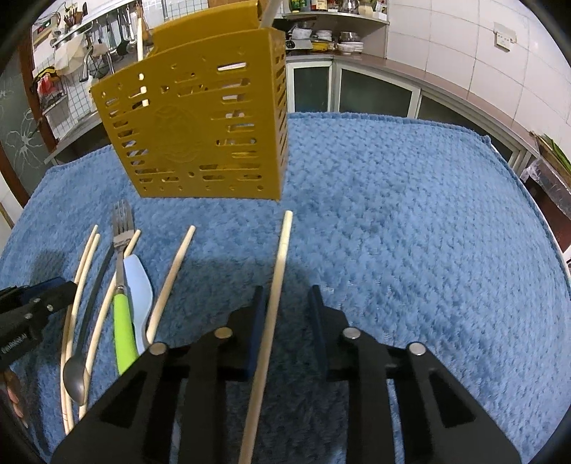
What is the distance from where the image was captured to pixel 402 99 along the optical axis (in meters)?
0.749

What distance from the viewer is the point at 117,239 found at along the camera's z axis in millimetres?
155

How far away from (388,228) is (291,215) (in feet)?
0.250

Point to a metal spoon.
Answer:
(75, 378)

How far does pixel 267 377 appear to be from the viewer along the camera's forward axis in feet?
0.329

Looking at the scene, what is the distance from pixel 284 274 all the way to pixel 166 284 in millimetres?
80

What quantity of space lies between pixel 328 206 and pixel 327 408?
0.469 feet

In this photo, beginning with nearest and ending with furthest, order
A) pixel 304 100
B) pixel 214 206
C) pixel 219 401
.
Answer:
pixel 219 401
pixel 214 206
pixel 304 100

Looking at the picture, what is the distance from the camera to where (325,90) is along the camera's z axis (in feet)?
3.479

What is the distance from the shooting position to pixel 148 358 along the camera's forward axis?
58mm

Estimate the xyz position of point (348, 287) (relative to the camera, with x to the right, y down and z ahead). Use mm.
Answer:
(40, 33, 133)

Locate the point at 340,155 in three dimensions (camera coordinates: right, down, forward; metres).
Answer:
(0.059, -0.085, 0.221)

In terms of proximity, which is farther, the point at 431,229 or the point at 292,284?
the point at 431,229

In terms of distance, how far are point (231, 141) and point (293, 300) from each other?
115mm

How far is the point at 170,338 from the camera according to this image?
11.2 cm

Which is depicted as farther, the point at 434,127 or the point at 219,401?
the point at 434,127

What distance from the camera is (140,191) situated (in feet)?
0.612

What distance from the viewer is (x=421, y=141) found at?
0.813 ft
